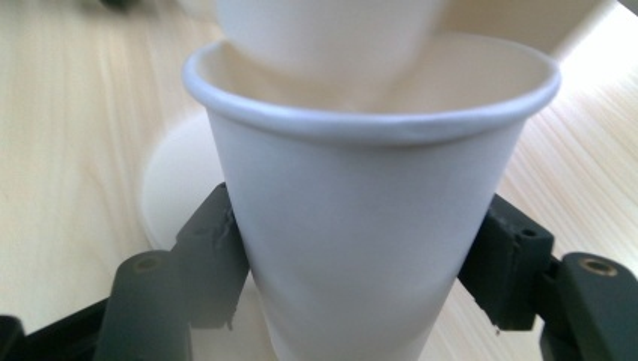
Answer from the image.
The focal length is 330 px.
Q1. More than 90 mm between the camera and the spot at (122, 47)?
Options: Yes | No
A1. Yes

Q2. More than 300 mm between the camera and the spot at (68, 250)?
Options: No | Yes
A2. No

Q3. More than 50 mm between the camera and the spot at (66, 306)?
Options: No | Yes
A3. Yes

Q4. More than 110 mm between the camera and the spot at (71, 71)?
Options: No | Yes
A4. Yes

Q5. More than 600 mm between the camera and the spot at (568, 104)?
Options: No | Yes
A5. No

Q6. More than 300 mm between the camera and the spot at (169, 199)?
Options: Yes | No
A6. No

